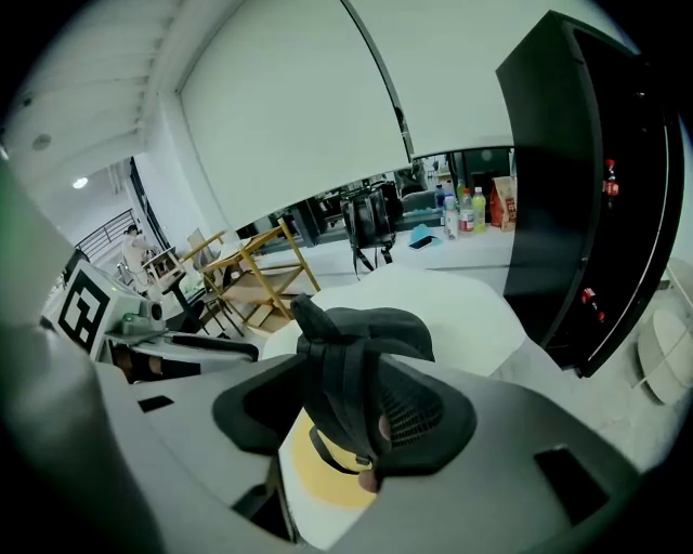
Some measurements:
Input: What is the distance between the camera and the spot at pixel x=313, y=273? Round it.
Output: 1.08 m
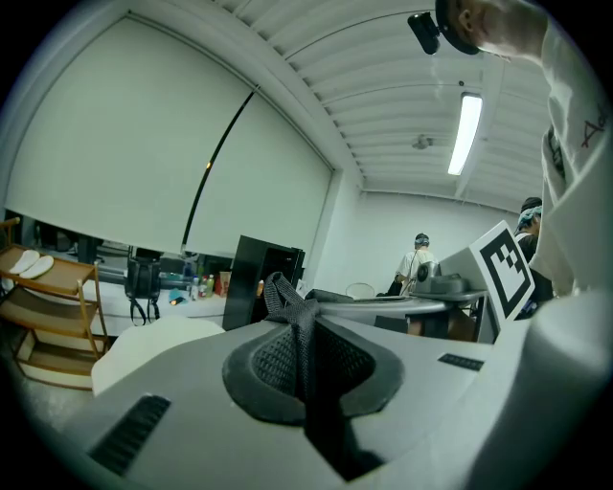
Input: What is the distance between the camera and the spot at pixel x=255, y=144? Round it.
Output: 1.25 m
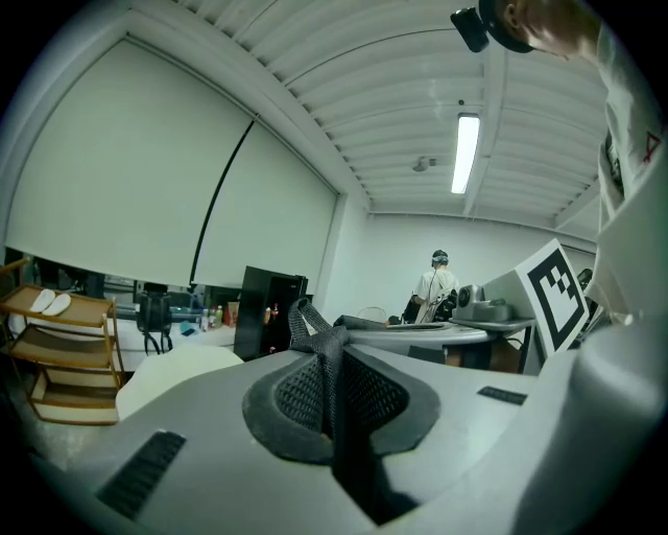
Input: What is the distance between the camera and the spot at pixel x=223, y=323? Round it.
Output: 1.32 m
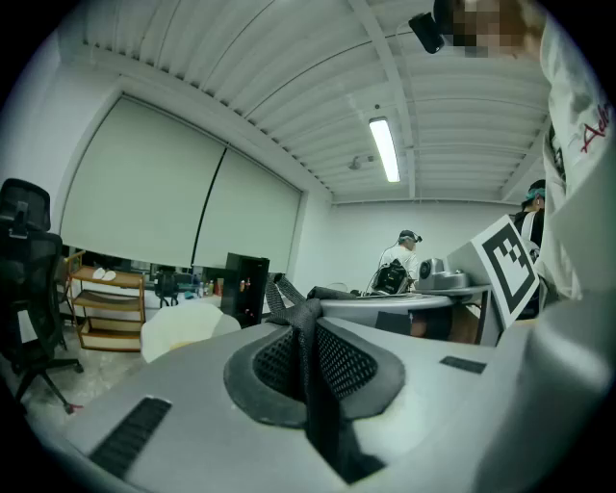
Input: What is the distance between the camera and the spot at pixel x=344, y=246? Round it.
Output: 3.37 m
